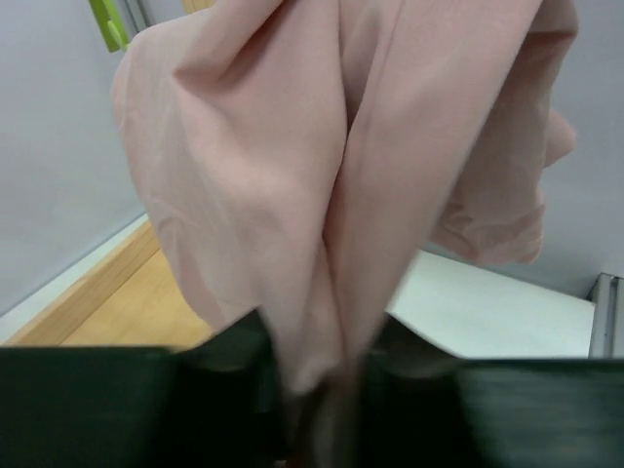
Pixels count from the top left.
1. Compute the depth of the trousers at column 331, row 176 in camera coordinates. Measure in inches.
About 3.9 in.
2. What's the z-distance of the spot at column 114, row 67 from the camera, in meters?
About 0.616 m.
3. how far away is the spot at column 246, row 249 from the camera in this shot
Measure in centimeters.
About 10.6 cm.
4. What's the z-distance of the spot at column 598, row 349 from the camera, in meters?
About 0.401 m.
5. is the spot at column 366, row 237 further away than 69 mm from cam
Yes.
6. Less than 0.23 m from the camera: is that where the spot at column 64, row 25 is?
No.
